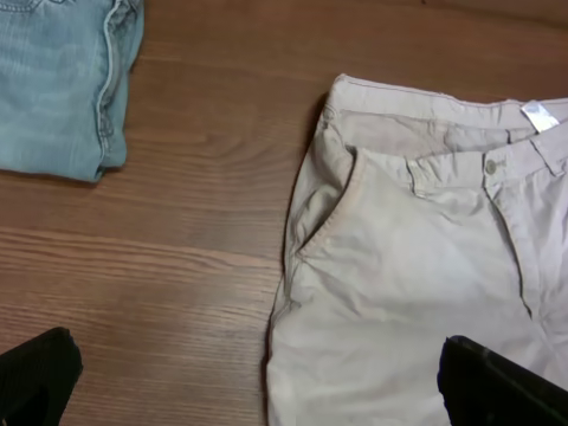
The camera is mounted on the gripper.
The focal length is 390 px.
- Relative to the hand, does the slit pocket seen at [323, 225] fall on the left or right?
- Right.
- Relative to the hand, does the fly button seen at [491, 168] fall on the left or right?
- Right.
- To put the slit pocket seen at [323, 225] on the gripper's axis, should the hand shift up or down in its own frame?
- Down.
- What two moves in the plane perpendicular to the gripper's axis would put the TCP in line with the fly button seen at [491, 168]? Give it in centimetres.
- Right: 26.0 centimetres / down: 7.1 centimetres.
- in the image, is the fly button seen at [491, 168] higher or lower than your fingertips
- Higher.
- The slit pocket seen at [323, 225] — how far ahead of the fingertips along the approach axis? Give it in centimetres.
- 23.1 centimetres.
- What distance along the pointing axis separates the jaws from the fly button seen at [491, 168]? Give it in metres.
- 0.337 metres.
